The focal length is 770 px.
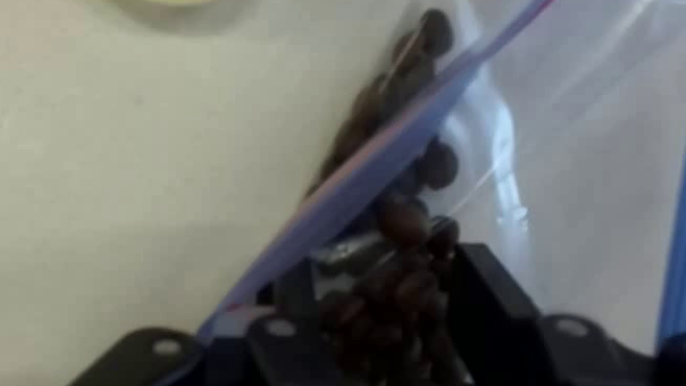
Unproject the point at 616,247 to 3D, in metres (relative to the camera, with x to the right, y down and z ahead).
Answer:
(0.070, 0.014, 0.209)

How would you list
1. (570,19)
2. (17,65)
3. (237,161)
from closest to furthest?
(17,65) < (237,161) < (570,19)

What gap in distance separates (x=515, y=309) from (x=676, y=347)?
25 mm

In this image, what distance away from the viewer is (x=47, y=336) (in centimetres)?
16.1

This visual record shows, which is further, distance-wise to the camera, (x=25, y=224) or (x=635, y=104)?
(x=635, y=104)

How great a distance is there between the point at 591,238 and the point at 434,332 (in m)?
0.052

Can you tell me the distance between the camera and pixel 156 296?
0.168m

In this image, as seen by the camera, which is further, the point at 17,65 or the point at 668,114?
the point at 668,114

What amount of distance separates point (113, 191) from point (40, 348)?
0.128 ft

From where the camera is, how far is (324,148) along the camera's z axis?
0.575ft

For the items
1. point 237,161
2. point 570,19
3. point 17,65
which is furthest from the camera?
point 570,19

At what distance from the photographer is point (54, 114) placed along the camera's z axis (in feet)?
0.501

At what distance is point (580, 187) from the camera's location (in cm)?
20.2

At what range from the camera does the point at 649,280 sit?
216 mm

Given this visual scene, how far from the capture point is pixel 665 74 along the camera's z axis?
0.661 feet

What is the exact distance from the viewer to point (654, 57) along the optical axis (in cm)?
19.9

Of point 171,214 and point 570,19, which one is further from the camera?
point 570,19

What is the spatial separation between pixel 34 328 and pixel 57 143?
41 millimetres

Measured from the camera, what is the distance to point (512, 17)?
0.184 m

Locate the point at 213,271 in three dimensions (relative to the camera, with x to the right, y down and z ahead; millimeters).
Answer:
(-30, 18, 172)

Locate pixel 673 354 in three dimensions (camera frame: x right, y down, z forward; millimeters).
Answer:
(50, 25, 125)

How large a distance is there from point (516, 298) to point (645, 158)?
8.1 cm

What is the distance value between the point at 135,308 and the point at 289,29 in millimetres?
71
